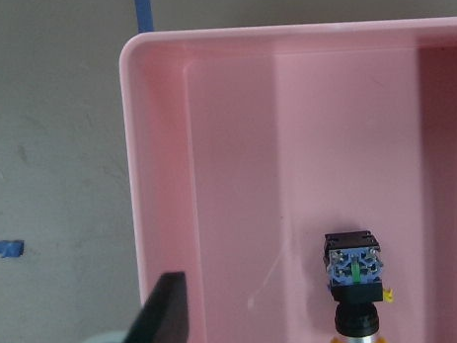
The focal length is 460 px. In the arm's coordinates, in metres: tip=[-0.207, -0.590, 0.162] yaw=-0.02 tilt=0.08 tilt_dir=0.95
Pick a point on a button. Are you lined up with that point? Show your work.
Button: at (354, 282)
Spot straight below the gripper: (299, 191)
Error right in the picture ~ 0.033 m
Error up in the picture ~ -0.053 m
Picture right, in the arm's axes = (cos(yaw), sin(yaw)) = (cos(-0.02), sin(-0.02)) = (1.000, -0.020)
Picture up, in the arm's axes = (-sin(yaw), cos(yaw)) = (0.020, 1.000)
Move = error right * picture right + error up * picture up = 0.033 * (1.000, -0.020) + (-0.053) * (0.020, 1.000) = (0.032, -0.054) m
Target = tip + move = (-0.207, -0.590) + (0.032, -0.054) = (-0.175, -0.644) m
Distance to move = sqrt(0.032**2 + (-0.054)**2) = 0.063 m
Lined up (within 0.02 m)? 0.063 >= 0.02, so no
